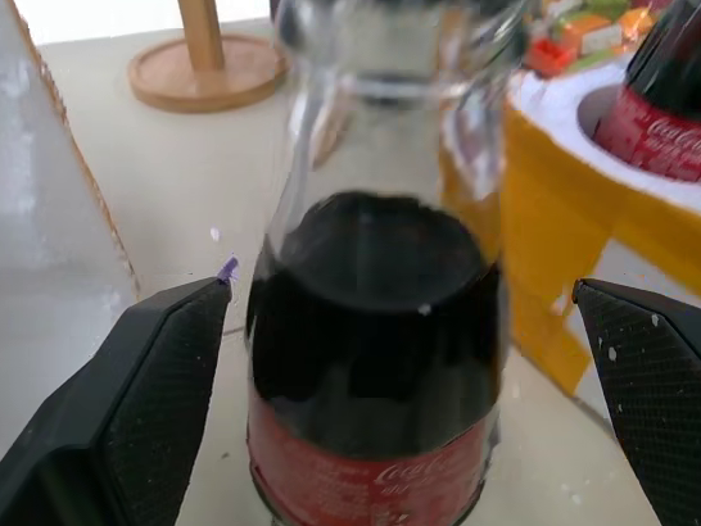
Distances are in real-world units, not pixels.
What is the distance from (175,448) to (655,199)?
0.13 metres

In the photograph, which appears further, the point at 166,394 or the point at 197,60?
the point at 197,60

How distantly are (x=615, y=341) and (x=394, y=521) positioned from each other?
0.173ft

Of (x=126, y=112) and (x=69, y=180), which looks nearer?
(x=69, y=180)

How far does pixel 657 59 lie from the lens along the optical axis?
145 mm

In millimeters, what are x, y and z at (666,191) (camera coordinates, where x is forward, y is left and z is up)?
(139, -88, 20)

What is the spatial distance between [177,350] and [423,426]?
4.2 cm

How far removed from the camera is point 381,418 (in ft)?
0.27

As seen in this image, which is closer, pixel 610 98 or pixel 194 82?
pixel 610 98

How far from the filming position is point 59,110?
0.524ft

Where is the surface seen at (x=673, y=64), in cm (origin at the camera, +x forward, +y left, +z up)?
(14.2, -9.3, 5.7)

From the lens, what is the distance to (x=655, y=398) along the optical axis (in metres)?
0.07

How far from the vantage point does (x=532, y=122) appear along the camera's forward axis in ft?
0.54

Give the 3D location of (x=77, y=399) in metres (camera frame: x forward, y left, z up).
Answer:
(0.061, 0.033, -0.017)

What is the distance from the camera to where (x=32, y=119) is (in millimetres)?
150

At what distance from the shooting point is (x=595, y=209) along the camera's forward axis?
0.15 meters

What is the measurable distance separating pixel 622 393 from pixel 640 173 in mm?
88

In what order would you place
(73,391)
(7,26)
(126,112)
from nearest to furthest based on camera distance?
(73,391) → (7,26) → (126,112)

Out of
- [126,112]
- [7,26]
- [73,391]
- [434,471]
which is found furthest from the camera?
[126,112]

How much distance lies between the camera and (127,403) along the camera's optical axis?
62mm

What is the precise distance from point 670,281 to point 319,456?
11.4 cm

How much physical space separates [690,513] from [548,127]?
0.13 meters

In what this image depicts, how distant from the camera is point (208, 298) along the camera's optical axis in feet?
0.30
